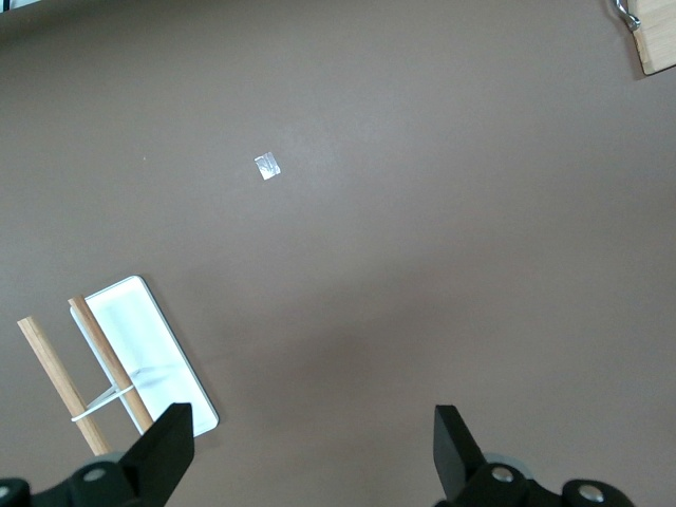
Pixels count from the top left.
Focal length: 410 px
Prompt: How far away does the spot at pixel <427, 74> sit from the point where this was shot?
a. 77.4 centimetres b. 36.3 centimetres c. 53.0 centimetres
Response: c.

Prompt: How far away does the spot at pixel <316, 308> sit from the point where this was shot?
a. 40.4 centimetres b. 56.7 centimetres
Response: b.

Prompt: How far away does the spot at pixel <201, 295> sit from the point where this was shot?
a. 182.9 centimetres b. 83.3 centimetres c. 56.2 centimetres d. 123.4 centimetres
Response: c.

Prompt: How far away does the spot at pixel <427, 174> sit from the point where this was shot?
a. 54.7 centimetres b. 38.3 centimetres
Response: a.

